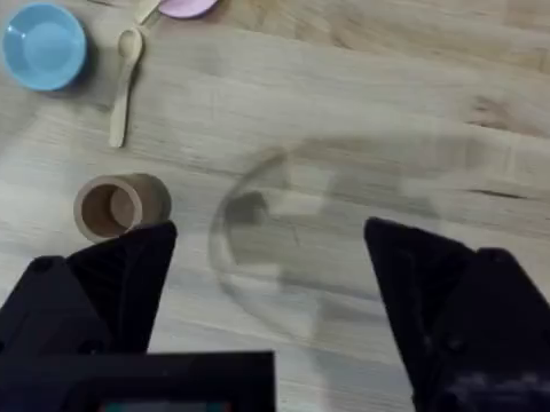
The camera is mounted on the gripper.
Prompt: Is the spot at <224, 159> less than 82 cm away from where the picture was taken?
[a] Yes [b] No
Response: a

Prompt: Report the point-to-point distance between the spot at <224, 159> and the spot at <503, 189>.
[a] 18.4 cm [b] 36.4 cm [c] 25.9 cm
Response: c

Prompt: Please tell me the depth of the spot at <166, 315> as seen from the camera.
[a] 40.6 cm [b] 60.0 cm
Response: a

Prompt: Camera distance of the spot at <304, 179>?
[a] 39.1 cm [b] 27.0 cm
Response: a

Prompt: Looking at this photo, what's the depth of the spot at <185, 176>?
[a] 58.6 cm [b] 39.2 cm [c] 87.5 cm [d] 130.7 cm
Response: b

Prompt: Depth reading at the spot at <503, 189>?
[a] 38.9 cm [b] 65.3 cm
Response: a

